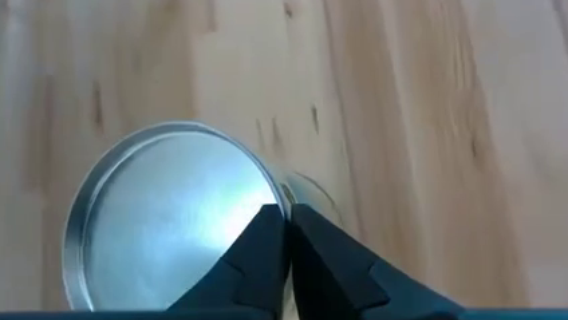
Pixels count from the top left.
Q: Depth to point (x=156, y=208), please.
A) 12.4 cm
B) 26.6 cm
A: A) 12.4 cm
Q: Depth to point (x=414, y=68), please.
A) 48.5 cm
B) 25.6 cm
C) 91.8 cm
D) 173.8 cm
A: B) 25.6 cm
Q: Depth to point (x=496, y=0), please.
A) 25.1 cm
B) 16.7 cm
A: A) 25.1 cm
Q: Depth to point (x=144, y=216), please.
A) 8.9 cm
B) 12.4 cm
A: B) 12.4 cm
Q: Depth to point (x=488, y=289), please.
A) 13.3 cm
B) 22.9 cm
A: B) 22.9 cm
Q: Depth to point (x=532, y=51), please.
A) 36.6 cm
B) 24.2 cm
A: B) 24.2 cm
